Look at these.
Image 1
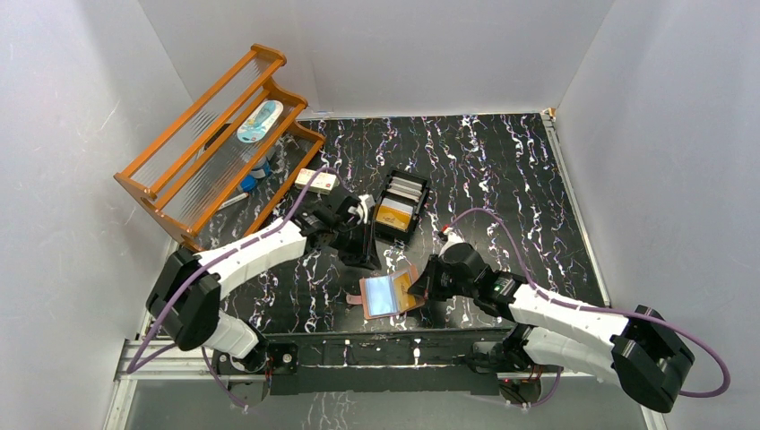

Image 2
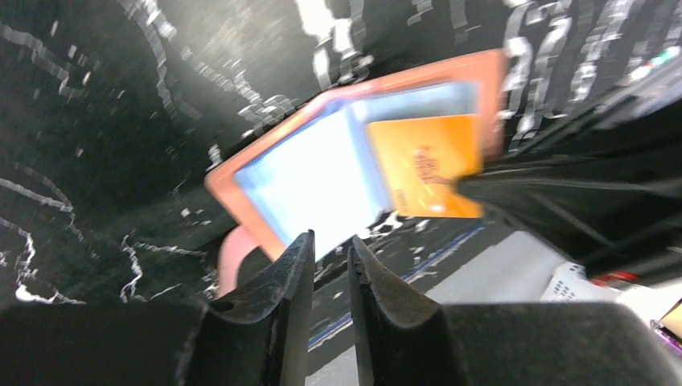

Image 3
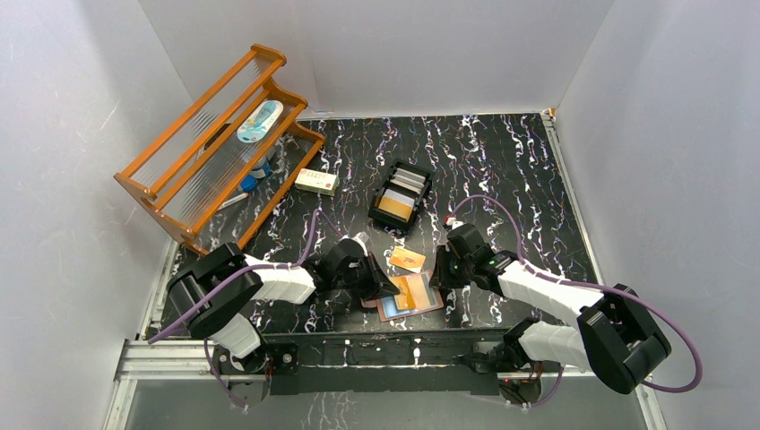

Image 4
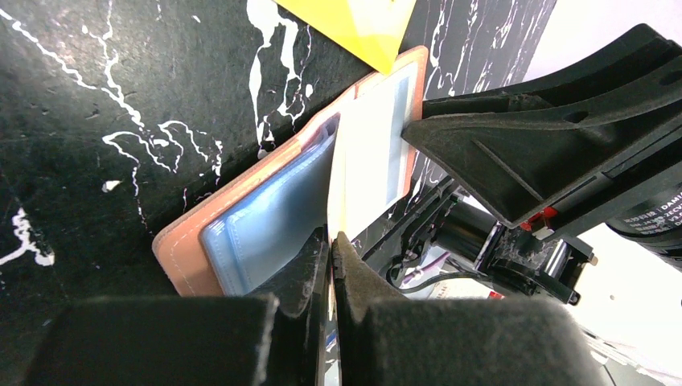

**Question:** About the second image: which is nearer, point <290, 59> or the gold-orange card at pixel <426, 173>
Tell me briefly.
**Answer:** That's point <290, 59>.

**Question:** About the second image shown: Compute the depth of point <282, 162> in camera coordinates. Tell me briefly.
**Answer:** 182 mm, roughly.

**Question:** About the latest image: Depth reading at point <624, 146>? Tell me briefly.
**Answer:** About 148 mm from the camera.

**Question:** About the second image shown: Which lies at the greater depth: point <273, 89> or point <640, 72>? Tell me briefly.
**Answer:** Point <640, 72> is further away.

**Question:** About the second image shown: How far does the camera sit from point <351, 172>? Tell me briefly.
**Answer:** I'd say 208 mm.

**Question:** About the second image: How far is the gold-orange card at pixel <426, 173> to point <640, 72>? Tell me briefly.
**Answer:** roughly 359 mm

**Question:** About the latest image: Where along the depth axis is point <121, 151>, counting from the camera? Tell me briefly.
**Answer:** Roughly 81 mm from the viewpoint.

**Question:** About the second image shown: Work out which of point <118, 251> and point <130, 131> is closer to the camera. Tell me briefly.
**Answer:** It's point <130, 131>.

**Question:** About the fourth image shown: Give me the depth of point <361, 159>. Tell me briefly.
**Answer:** 174 mm.

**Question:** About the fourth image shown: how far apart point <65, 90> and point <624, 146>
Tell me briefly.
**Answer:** ~195 mm

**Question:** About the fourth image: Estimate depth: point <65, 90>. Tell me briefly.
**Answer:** Looks like 67 mm.

